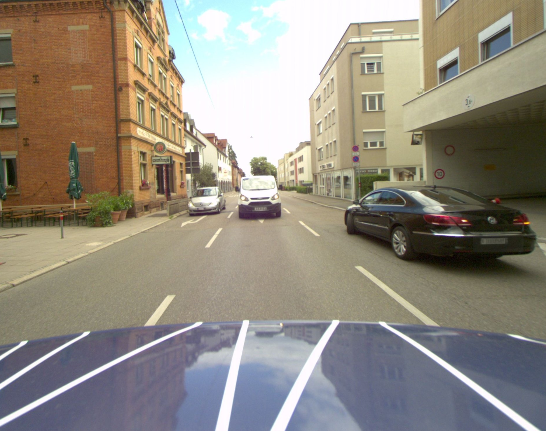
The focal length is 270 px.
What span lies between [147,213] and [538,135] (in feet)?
72.8

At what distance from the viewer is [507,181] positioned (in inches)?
625

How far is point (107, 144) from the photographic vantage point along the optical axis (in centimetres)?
1275

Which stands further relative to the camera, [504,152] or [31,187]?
[504,152]

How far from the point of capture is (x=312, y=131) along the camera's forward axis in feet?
105

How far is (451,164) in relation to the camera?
50.7 feet

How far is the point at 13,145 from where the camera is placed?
12.3 metres

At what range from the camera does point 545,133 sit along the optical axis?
617 inches

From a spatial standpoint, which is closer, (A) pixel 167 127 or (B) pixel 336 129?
(A) pixel 167 127

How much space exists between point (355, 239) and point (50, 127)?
15585mm

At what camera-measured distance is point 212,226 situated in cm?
1111

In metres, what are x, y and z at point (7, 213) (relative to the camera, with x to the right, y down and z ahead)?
(-14.07, -0.07, 12.70)

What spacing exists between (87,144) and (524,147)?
2349 cm

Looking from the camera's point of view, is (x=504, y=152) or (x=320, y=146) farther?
(x=320, y=146)

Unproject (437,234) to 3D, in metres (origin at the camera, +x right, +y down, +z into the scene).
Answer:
(2.59, 0.27, 4.62)

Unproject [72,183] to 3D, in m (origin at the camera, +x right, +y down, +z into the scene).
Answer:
(-9.07, -1.41, 10.99)

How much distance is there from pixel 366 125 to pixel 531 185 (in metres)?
9.49

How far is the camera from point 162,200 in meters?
17.3

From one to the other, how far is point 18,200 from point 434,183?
73.8 feet

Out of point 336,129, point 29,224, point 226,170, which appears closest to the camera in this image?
point 29,224

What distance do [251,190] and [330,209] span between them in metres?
5.96

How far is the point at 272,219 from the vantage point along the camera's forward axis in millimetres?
12865

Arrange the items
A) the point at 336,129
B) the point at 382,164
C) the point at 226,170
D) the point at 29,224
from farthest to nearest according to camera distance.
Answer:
the point at 226,170 > the point at 336,129 > the point at 382,164 > the point at 29,224
